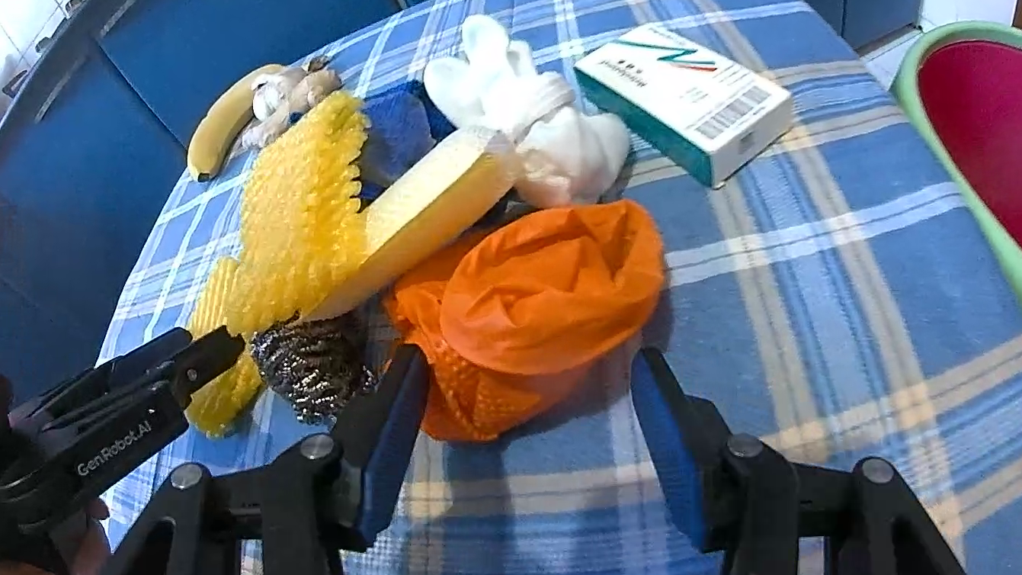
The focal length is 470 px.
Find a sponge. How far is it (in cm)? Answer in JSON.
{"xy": [434, 212], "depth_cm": 12.6}
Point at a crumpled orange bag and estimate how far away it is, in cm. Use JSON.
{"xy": [540, 296], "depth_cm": 10.9}
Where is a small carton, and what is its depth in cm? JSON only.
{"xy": [685, 101], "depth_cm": 17.3}
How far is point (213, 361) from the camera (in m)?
0.15
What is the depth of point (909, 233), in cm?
12.7
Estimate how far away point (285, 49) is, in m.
0.52
